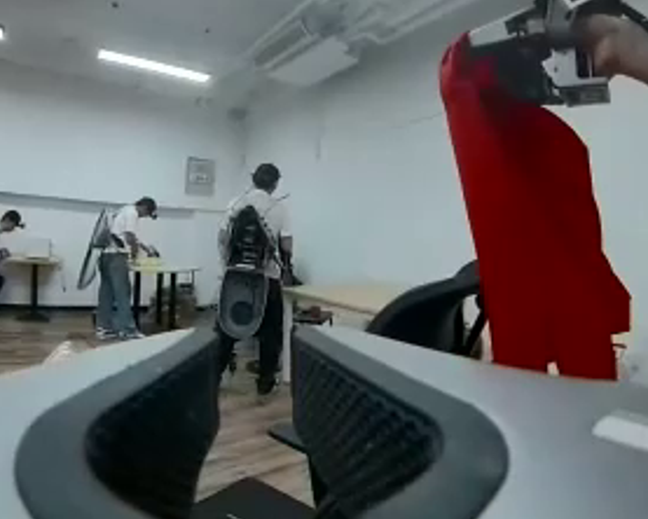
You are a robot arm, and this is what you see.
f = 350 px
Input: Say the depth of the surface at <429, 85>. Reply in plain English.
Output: I'd say 2.86 metres.
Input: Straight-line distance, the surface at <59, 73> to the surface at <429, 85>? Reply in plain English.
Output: Roughly 4.53 metres in a straight line.
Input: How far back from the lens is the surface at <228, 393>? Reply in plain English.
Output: Maybe 2.66 metres.
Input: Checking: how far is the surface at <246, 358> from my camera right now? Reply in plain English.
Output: The camera is 3.43 metres from the surface at <246, 358>.
